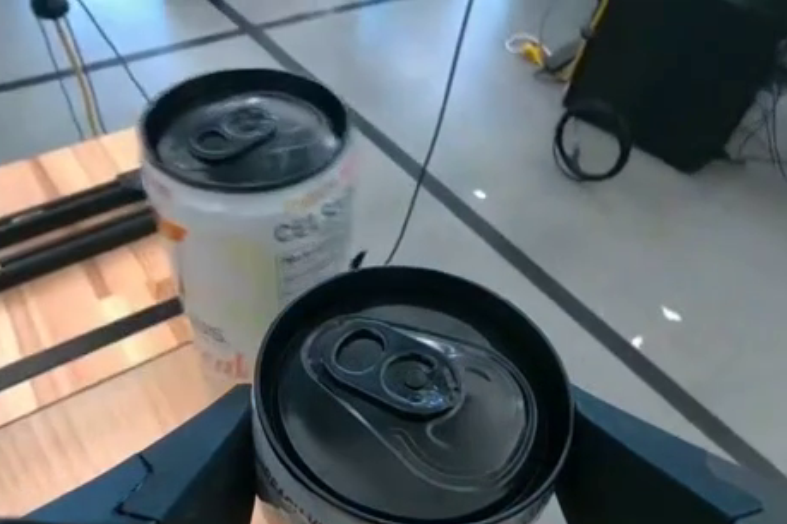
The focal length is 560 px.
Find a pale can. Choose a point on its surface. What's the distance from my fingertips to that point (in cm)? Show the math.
Where the fingertips would meet: at (412, 405), depth ≈ 10.9 cm
Pale can: at (246, 211), depth ≈ 13.3 cm
Forward = object depth − fingertip depth = 13.3 − 10.9 = 2.4 cm
Right of the fingertips ≈ -3.7 cm
Down from the fingertips ≈ -4.2 cm
Total distance = √(forward² + right² + down²) = √(2.4² + (-3.7)² + (-4.2)²) = 6.1 cm
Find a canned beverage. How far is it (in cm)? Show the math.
Pixel: (405, 428)
Opposite edges: (254, 440), (570, 440)
Apparent size = 570 − 254 = 316 px
True size ≈ 5.1 cm
Depth = focal length × true size ÷ apparent size = 560 × 5.1 ÷ 316 = 9.0 cm
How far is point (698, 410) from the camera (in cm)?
142.8
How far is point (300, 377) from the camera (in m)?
0.097
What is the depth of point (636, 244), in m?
1.826
